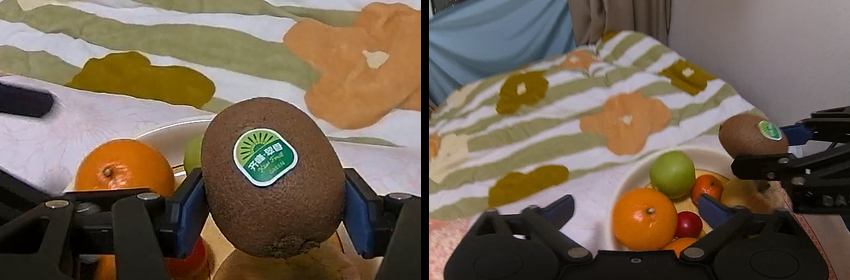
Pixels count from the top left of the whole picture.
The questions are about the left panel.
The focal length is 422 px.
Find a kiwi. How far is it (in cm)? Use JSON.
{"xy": [273, 175], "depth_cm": 11.8}
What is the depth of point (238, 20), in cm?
68.5
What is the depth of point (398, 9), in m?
0.666
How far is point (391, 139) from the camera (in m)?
0.524
